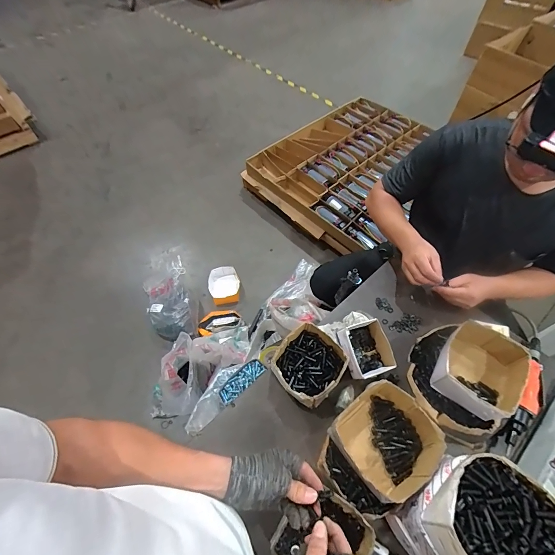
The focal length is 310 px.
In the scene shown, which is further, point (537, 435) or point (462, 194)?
point (462, 194)

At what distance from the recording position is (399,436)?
0.56m

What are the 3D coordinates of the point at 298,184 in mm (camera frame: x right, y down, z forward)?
(122, -536, 1782)

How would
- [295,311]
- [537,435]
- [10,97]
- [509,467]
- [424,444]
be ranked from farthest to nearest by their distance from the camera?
[10,97]
[295,311]
[537,435]
[424,444]
[509,467]

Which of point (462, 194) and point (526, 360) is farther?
point (462, 194)

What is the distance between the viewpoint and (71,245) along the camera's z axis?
1.57 metres

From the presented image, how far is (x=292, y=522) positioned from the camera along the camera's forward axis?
1.392ft

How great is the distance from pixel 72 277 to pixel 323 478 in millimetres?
1565

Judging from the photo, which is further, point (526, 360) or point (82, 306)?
point (82, 306)

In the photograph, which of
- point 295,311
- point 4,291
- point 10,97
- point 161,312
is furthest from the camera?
point 10,97

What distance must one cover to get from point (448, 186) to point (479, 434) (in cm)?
62.1

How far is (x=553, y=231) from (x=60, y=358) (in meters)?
2.07

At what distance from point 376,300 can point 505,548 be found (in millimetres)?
548

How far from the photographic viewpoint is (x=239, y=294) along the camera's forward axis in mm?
1560

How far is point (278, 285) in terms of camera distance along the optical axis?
5.183 ft

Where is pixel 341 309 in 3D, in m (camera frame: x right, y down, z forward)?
(0.174, 0.086, 0.833)

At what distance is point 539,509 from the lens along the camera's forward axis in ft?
1.27

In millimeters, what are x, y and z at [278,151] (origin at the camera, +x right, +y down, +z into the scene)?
(6, -750, 1838)

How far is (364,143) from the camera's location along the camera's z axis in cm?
192.9

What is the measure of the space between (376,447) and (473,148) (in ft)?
2.45

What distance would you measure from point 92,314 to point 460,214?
1.73 metres

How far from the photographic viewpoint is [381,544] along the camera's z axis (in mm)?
555

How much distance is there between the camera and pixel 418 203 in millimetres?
932
